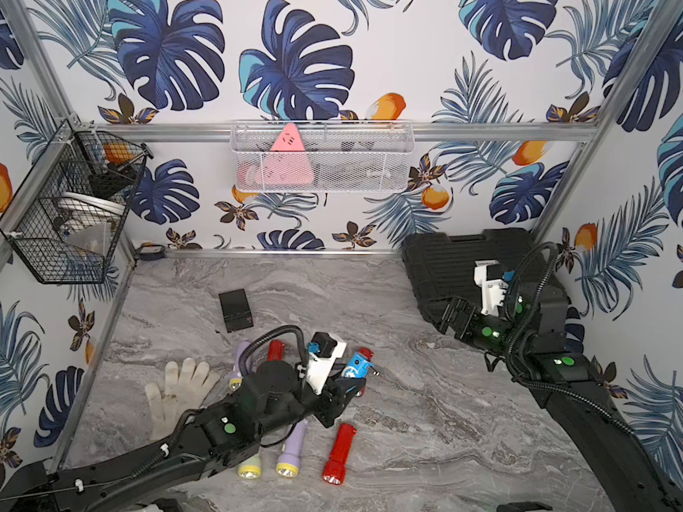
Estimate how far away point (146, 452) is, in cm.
50.5
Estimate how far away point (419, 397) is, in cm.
95.6
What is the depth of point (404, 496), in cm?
82.4
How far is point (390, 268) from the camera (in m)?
1.213
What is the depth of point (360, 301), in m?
1.130
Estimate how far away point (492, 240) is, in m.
1.183
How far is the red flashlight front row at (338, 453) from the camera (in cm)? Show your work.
Actual span ≈ 12.6 cm
Edge pixels: (331, 484), (345, 422)
Span in pixels = √((345 - 331)² + (484 - 422)²) = 64 px
Focal length ≈ 410 px
Depth = focal length · actual span / span in pixels = 410 · 12.6 / 64 = 80.7 cm
